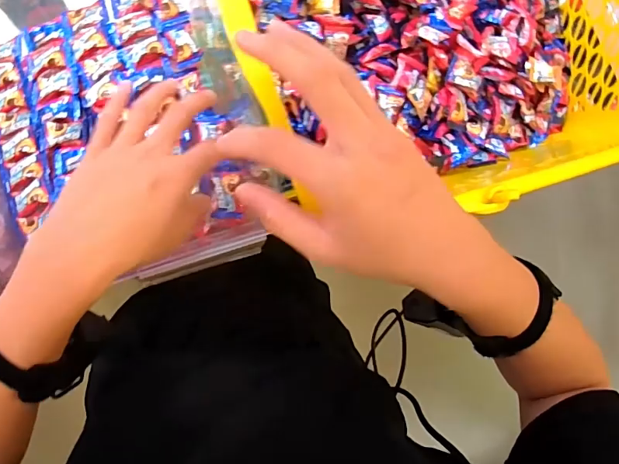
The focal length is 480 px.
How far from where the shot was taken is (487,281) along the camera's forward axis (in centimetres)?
27.5

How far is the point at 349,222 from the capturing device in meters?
0.23

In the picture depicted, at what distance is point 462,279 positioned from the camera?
0.26 metres

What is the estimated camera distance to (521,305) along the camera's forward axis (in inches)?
11.59

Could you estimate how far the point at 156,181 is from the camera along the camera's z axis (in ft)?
0.93

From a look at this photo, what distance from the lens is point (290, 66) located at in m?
0.22

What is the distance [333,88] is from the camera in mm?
226

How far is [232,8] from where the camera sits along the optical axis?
0.27 metres

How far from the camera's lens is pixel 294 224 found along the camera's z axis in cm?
25.9
